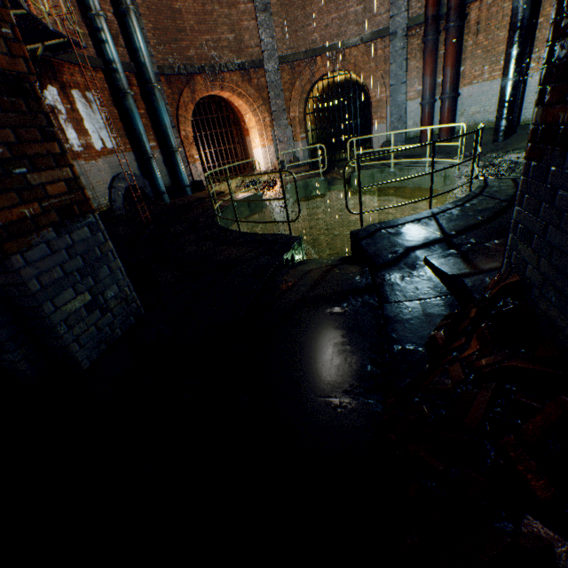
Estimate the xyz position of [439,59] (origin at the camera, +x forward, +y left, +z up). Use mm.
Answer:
(11125, -6101, 8813)

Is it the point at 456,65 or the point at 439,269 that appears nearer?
the point at 439,269

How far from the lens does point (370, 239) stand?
16.2 ft

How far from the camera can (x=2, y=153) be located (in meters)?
1.87

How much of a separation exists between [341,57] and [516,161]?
8888mm

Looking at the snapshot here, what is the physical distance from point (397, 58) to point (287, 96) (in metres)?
4.86

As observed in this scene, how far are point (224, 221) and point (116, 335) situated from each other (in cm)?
728

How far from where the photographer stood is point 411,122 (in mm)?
12727

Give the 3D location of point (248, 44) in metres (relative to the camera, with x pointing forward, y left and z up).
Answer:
(12.41, 1.57, 10.45)

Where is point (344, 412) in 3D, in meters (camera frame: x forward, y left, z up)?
(2.22, -0.48, -1.00)

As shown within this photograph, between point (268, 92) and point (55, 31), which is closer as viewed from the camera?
point (55, 31)

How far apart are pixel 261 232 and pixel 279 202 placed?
1.51 m

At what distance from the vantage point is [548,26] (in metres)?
8.36

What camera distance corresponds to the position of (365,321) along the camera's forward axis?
3.18 metres

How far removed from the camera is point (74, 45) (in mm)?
6703

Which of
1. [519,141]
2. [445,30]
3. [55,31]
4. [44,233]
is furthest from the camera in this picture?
[445,30]

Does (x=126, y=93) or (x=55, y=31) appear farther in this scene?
(x=126, y=93)

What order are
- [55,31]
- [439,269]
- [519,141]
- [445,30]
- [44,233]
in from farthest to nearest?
[445,30], [519,141], [55,31], [439,269], [44,233]

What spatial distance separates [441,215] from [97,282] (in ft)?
17.8

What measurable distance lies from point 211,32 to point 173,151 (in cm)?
538

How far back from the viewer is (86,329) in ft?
7.75

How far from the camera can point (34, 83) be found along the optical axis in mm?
2098

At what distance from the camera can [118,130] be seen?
32.1ft
